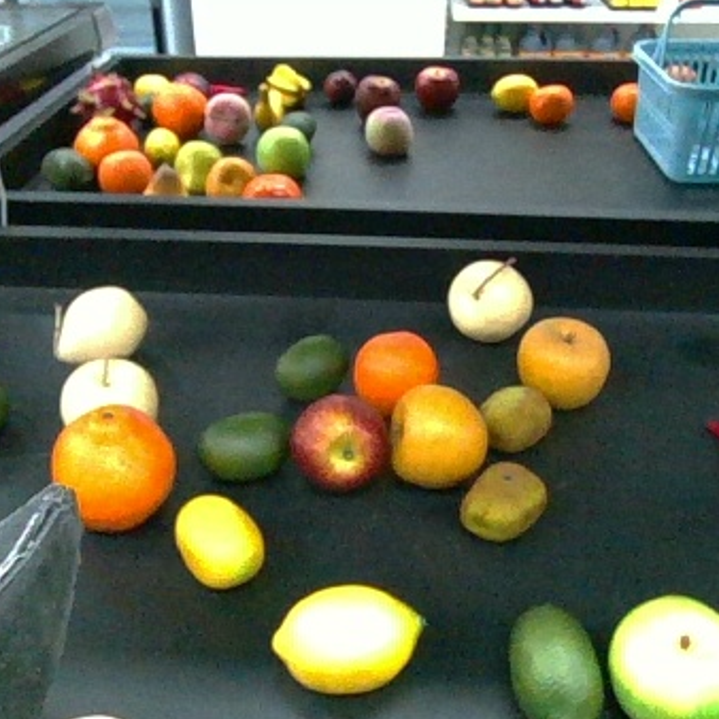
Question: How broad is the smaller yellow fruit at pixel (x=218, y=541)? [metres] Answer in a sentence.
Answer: To fit around the smaller yellow fruit at pixel (x=218, y=541), the fingers should spread 0.077 m.

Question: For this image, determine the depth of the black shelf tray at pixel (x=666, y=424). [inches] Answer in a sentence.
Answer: From the lens, the black shelf tray at pixel (x=666, y=424) is about 32.0 in away.

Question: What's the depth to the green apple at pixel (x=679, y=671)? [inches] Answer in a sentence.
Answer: The camera is separated from the green apple at pixel (x=679, y=671) by 20.0 in.

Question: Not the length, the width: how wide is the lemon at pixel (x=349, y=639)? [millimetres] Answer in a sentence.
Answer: The real width of the lemon at pixel (x=349, y=639) is roughly 80 mm.

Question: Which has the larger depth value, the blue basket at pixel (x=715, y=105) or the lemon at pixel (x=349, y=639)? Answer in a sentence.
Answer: From the camera's viewpoint, the farther of the blue basket at pixel (x=715, y=105) and the lemon at pixel (x=349, y=639) is the blue basket.

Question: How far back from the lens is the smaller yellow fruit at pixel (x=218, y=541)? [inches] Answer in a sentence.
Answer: The smaller yellow fruit at pixel (x=218, y=541) is at a depth of 24.2 in.

